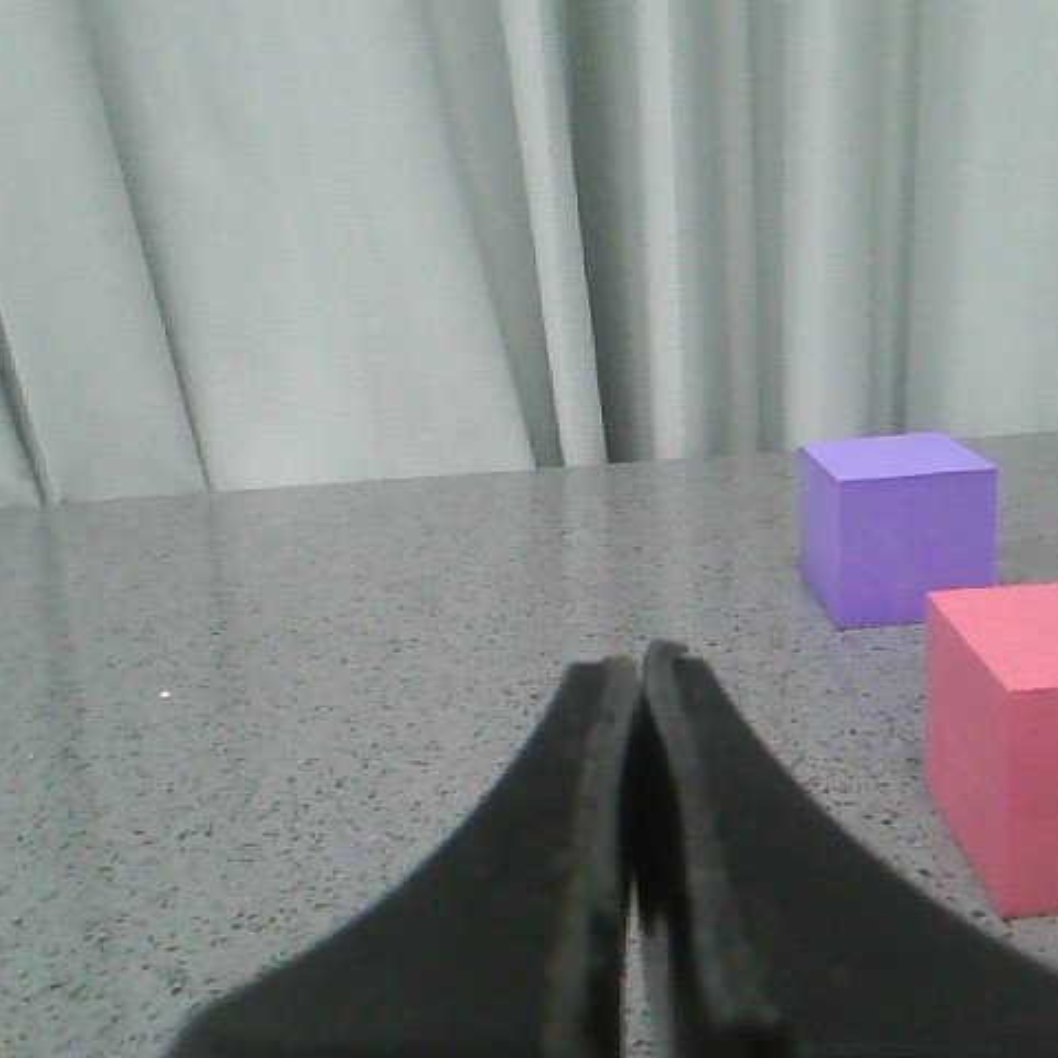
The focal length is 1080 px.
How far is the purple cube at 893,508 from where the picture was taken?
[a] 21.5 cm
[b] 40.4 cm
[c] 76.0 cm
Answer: b
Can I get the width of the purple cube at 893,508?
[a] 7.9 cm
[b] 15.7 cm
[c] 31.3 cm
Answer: a
